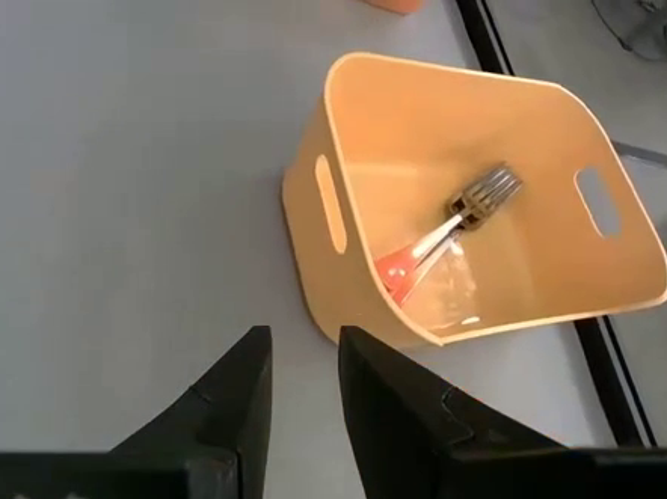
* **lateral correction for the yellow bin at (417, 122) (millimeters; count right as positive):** 77
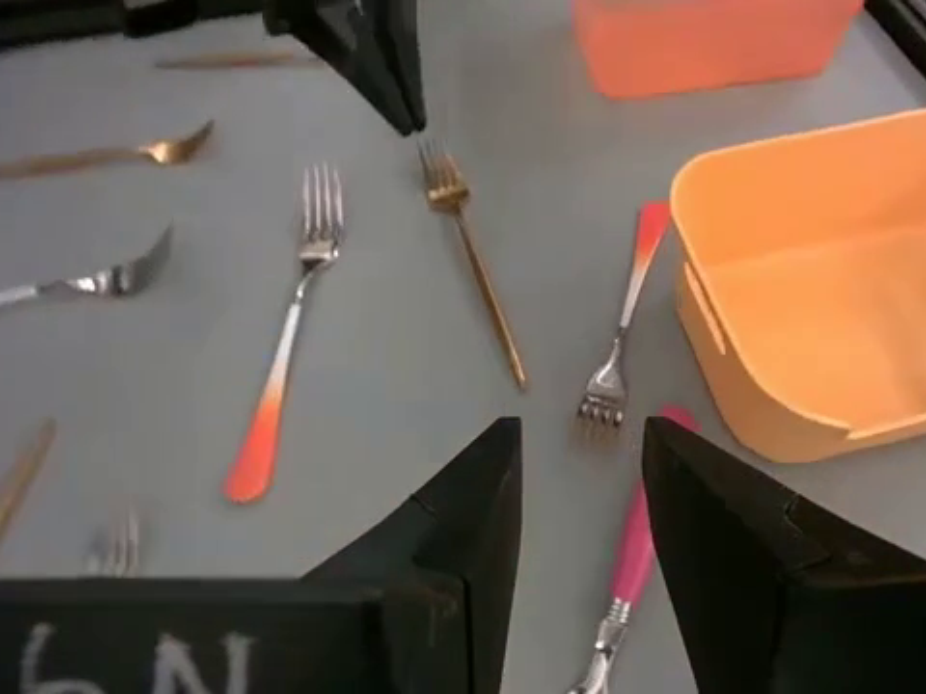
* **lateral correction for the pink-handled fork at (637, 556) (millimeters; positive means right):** 30
